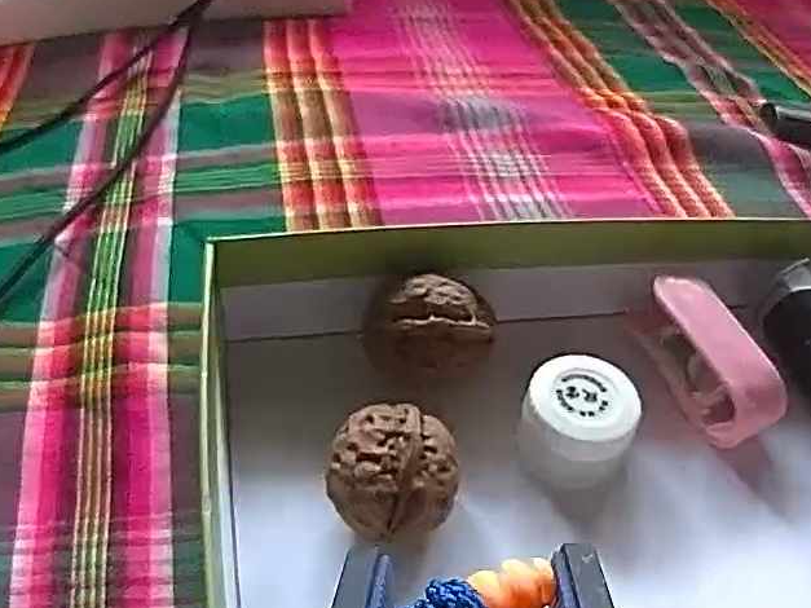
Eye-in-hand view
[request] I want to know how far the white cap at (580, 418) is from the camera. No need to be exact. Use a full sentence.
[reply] The white cap at (580, 418) sits 180 millimetres from the camera.
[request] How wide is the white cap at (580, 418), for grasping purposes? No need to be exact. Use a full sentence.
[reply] Side to side, the width of the white cap at (580, 418) is about 26 millimetres.
